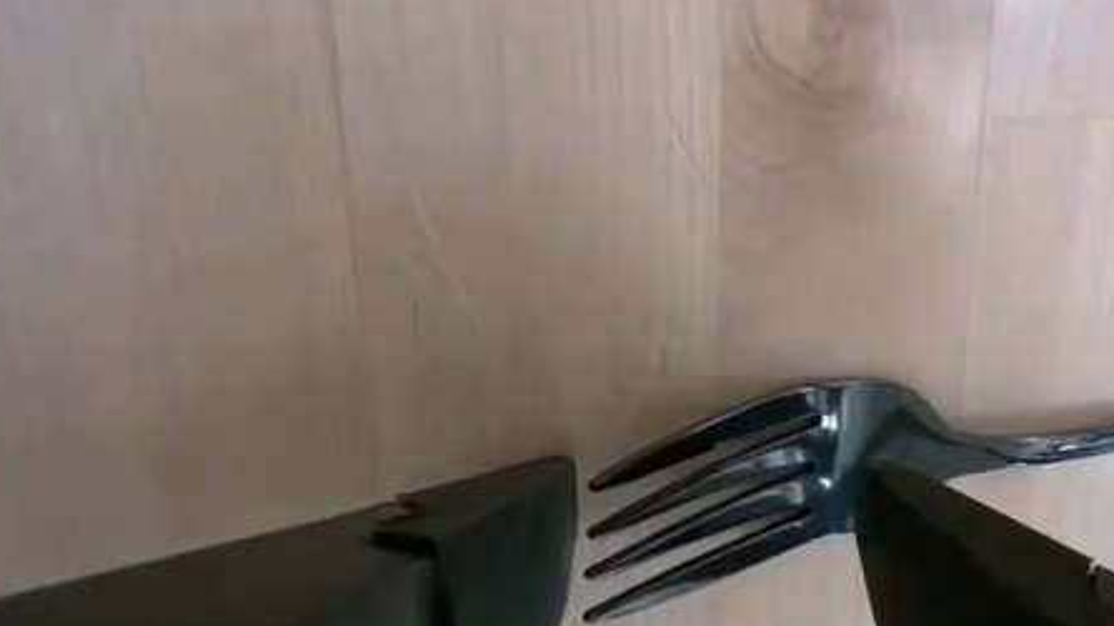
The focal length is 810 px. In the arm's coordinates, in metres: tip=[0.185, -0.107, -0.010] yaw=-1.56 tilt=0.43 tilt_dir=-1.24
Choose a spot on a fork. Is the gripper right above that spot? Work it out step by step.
Fork: at (809, 472)
Going straight down, the gripper lands at: (655, 471)
Error right in the image ~ 0.026 m
Error up in the image ~ -0.004 m
Image right, in the arm's axes = (cos(yaw), sin(yaw)) = (cos(-1.56), sin(-1.56)) = (0.011, -1.000)
Image up, in the arm's axes = (-sin(yaw), cos(yaw)) = (1.000, 0.011)
Move = error right * image right + error up * image up = 0.026 * (0.011, -1.000) + (-0.004) * (1.000, 0.011) = (-0.004, -0.026) m
New position = tip + move = (0.185, -0.107) + (-0.004, -0.026) = (0.181, -0.133) m
Distance to move = sqrt((-0.004)**2 + (-0.026)**2) = 0.026 m
Lined up (within 0.02 m)? 0.026 >= 0.02, so no
